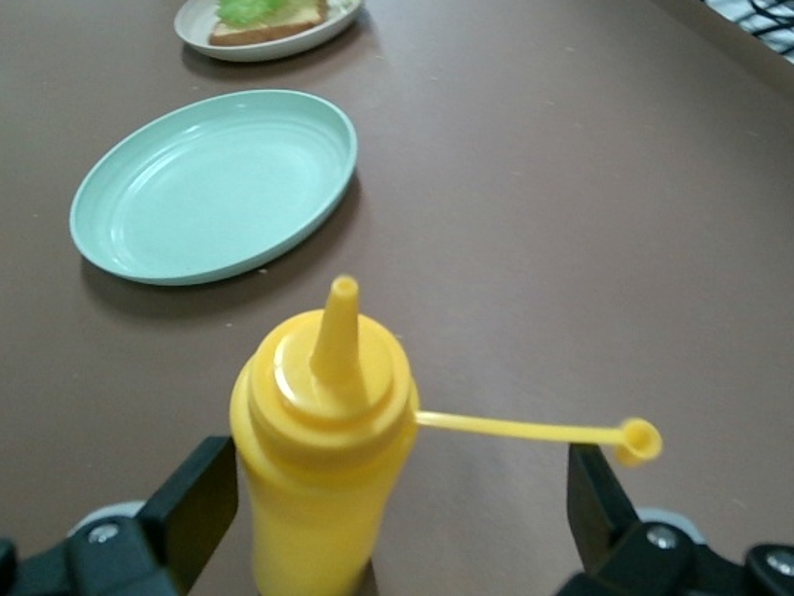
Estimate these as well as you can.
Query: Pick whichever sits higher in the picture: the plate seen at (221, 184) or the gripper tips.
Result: In the picture, the plate seen at (221, 184) appears higher than the gripper tips.
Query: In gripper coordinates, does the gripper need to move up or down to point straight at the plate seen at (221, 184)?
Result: You'd move up.
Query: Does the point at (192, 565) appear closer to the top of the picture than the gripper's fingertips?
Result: No.
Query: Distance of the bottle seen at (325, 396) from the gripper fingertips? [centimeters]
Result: 4.0cm, roughly.
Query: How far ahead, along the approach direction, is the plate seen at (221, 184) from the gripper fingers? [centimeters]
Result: Approx. 26.5cm.
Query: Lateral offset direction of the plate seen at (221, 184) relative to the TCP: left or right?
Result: Hmm, left.
